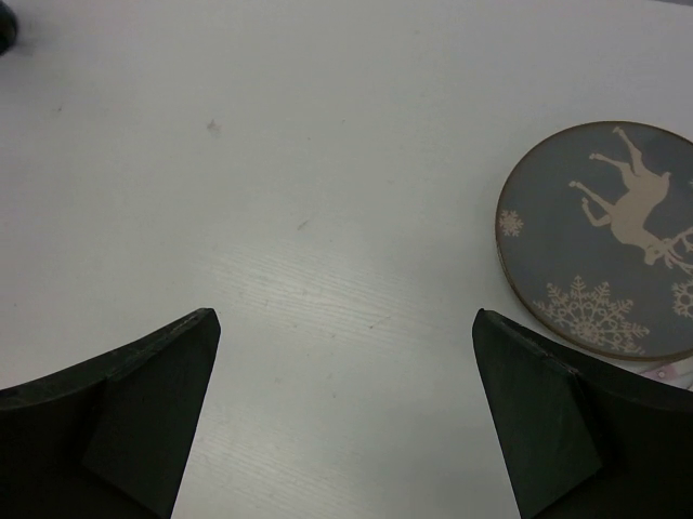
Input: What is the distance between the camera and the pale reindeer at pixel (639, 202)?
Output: Roughly 37.7 centimeters
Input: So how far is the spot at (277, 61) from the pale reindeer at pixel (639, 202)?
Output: Roughly 38.7 centimeters
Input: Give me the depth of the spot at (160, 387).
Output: Roughly 10.5 centimeters
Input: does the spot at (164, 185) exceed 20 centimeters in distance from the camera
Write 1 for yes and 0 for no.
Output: 1
